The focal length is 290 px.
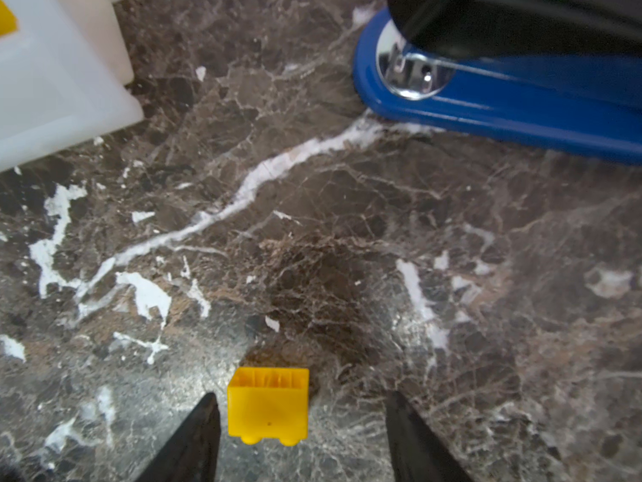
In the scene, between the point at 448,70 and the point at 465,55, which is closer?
the point at 465,55

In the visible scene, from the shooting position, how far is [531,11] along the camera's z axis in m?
0.06

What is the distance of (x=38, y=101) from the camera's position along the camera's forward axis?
0.256 ft

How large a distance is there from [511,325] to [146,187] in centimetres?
16.0

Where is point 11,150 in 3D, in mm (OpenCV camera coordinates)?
(-98, -27, 84)

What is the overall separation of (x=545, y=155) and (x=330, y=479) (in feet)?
0.51

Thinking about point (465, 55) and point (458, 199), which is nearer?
point (465, 55)

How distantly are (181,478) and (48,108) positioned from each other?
0.10 m

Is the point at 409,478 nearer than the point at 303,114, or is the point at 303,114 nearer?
the point at 409,478

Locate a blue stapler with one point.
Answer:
(535, 108)

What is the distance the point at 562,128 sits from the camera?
0.348 ft

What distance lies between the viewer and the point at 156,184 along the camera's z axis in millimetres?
117

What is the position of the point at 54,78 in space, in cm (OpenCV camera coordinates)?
(-7.4, -4.2, 7.5)

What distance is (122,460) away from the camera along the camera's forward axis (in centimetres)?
12.7

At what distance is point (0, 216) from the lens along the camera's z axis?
0.12 meters

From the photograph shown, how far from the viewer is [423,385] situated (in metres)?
0.12

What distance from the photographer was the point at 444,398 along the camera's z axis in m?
0.12

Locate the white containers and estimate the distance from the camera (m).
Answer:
[4, 113], 0.078 m

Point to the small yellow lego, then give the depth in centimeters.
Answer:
[267, 405], 10.8 centimeters

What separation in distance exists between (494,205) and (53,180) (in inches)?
7.25
